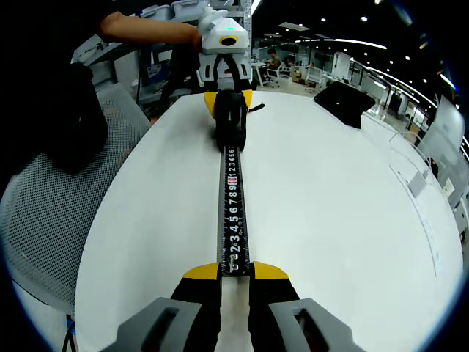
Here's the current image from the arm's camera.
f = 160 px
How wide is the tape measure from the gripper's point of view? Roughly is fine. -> roughly 2 cm
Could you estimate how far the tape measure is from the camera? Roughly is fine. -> The camera is 12 cm from the tape measure.
